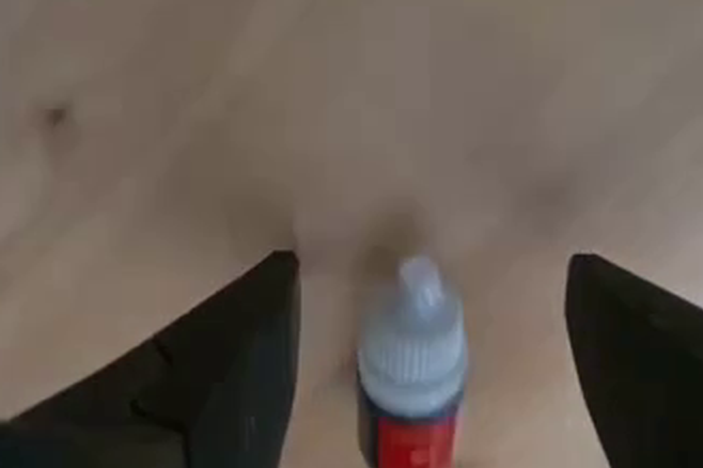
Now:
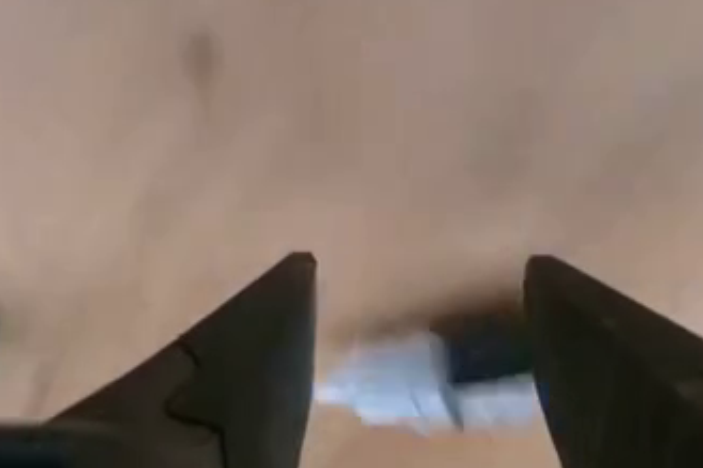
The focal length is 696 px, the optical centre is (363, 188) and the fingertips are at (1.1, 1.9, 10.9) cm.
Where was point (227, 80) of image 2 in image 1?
[84, 145]
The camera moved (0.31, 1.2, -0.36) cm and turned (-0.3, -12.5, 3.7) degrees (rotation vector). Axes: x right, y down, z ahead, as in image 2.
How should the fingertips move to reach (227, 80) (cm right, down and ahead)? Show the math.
In image 1: (84, 145)
Lens distortion: small
Without the rotation = (84, 145) rotated by (0.3, 12.5, -3.7) degrees = (246, 156)
Parallax in y = 156 - 80 = 76 px
Pixels from centre = 156 - 188 = -32 px
Depth = (focal length * move down - pixels from centre * move ahead) / parallax = (696 * 1.2 - (-32) * (-0.36)) / 76 = (835.2 - 11.52) / 76 = 823.68 / 76 = 10.8 cm
Right of the camera = (x - centre x) * depth / focal length = (227 - 363) * 10.8 / 696 = -2.1 cm
Down from the camera = (y - centre y) * depth / focal length = (80 - 188) * 10.8 / 696 = -1.7 cm
Offset = (right, down, depth) - fingertips = (-2.1, -1.7, 10.8) - (1.1, 1.9, 10.9) = (-3.2, -3.6, -0.1) cm
Between the fingers? no
